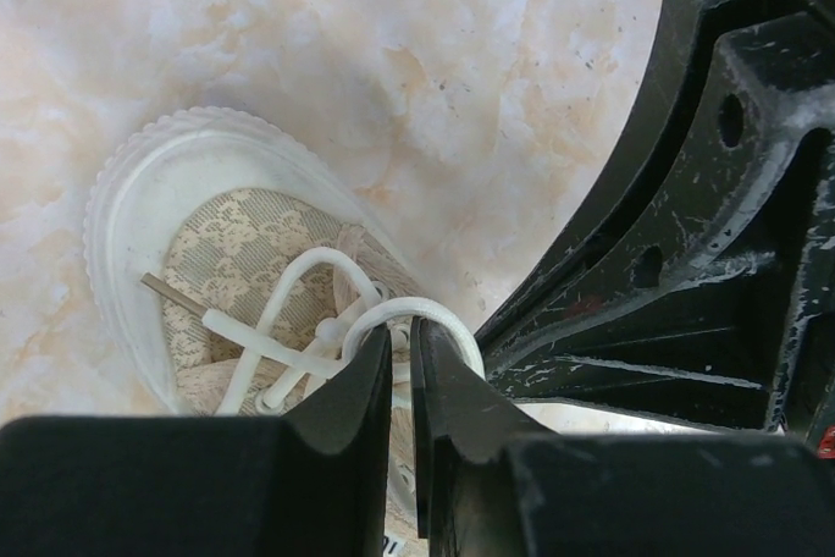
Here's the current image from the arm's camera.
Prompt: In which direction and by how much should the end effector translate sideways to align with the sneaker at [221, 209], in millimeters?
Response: 55 mm to the left or so.

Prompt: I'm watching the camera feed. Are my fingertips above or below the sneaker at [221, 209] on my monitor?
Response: The fingertips appear below the sneaker at [221, 209] in the image.

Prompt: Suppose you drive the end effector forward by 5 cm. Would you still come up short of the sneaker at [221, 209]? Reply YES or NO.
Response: NO

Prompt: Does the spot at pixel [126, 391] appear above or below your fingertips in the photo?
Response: The spot at pixel [126, 391] appears below the fingertips in the photo.

